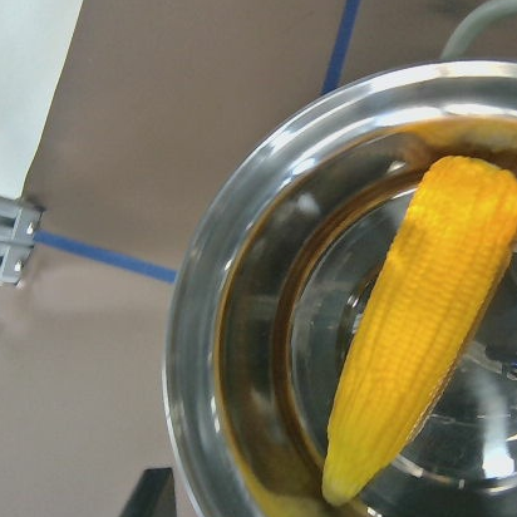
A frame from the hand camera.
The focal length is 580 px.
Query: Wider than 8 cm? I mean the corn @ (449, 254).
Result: no
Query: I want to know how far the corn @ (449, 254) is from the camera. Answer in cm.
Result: The camera is separated from the corn @ (449, 254) by 26 cm.
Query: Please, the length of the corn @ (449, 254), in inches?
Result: The longest measurement of the corn @ (449, 254) is around 7 in.
